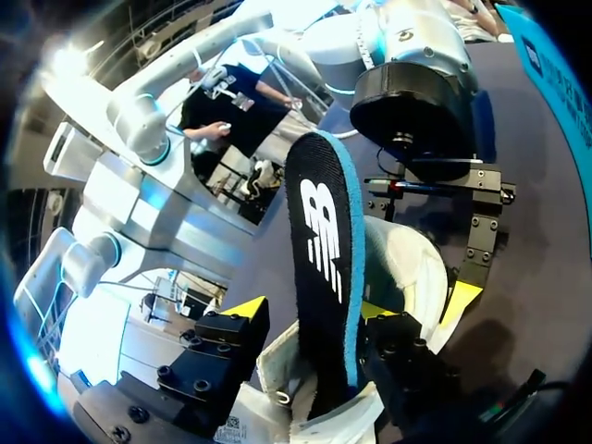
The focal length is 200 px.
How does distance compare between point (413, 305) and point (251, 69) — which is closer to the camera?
point (413, 305)

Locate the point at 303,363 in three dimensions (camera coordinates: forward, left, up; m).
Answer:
(0.121, 0.004, -0.104)

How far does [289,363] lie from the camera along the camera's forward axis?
11.2 cm

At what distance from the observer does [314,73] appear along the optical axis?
0.271m

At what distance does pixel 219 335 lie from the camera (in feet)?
0.218

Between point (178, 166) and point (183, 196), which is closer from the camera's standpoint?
point (178, 166)

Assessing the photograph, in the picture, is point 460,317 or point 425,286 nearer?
point 425,286

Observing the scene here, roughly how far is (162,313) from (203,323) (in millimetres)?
3080

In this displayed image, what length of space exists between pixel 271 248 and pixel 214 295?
2.679 m

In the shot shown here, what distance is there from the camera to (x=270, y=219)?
1.602ft

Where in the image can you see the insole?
(326, 251)

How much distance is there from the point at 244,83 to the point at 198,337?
143.9 cm

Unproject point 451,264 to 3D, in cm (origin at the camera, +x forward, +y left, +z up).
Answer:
(14.3, -13.2, -3.4)

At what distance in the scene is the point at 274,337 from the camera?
26.8 centimetres

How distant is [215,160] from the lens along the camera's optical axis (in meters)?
2.309

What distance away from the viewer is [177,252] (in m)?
0.670

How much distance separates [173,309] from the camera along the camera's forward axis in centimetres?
210.9

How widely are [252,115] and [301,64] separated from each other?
0.930 metres

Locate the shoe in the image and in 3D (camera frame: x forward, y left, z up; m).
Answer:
(402,258), at (0.090, -0.048, -0.016)
